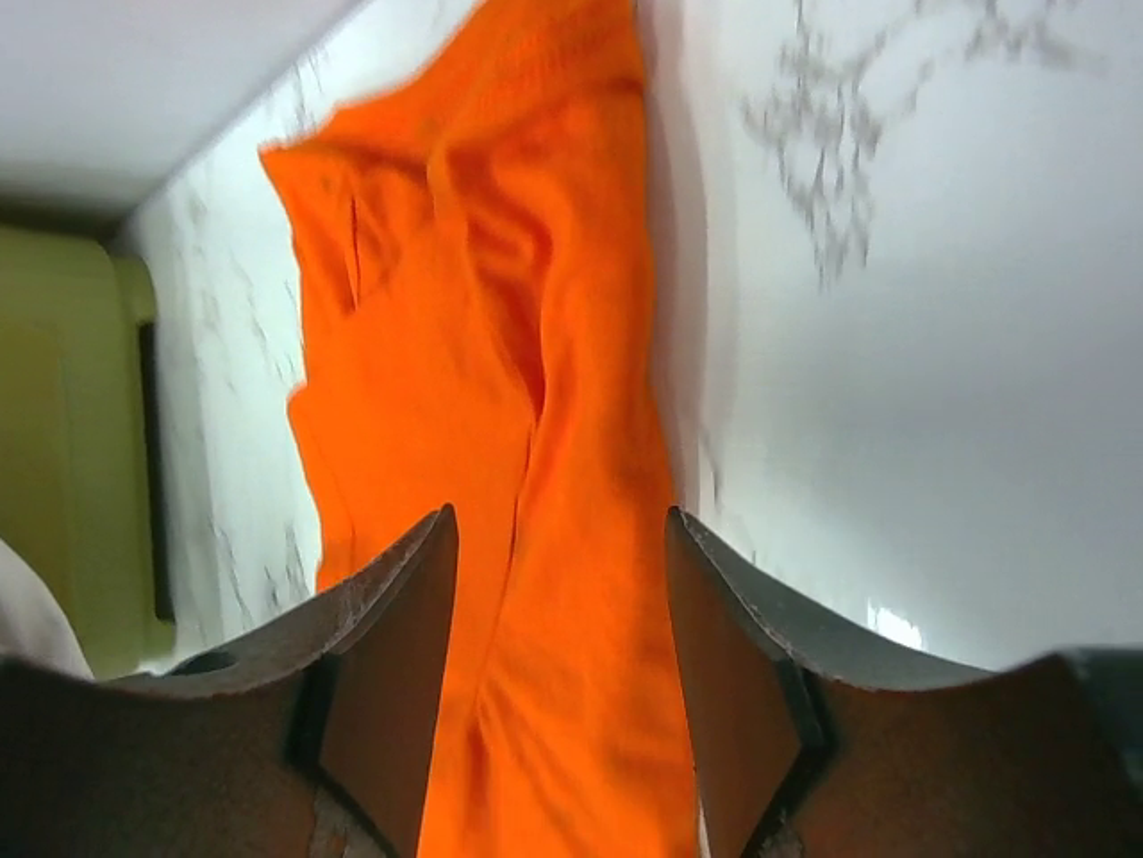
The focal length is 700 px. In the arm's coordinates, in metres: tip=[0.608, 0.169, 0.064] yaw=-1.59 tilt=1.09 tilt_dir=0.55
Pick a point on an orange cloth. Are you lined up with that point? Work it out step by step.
Orange cloth: at (467, 206)
Spot straight below the gripper: (663, 511)
Offset right in the image ≈ -0.064 m
Offset up in the image ≈ 0.087 m
Image right, in the arm's axes = (cos(yaw), sin(yaw)) = (cos(-1.59), sin(-1.59)) = (-0.019, -1.000)
Image up, in the arm's axes = (-sin(yaw), cos(yaw)) = (1.000, -0.019)
Move = offset right × image right + offset up × image up = -0.064 × (-0.019, -1.000) + 0.087 × (1.000, -0.019) = (0.088, 0.062) m
Target = tip + move = (0.608, 0.169) + (0.088, 0.062) = (0.696, 0.231) m
Distance to move = √(0.088² + 0.062²) = 0.108 m
Lined up (within 0.02 m)? 0.108 ≥ 0.02, so no
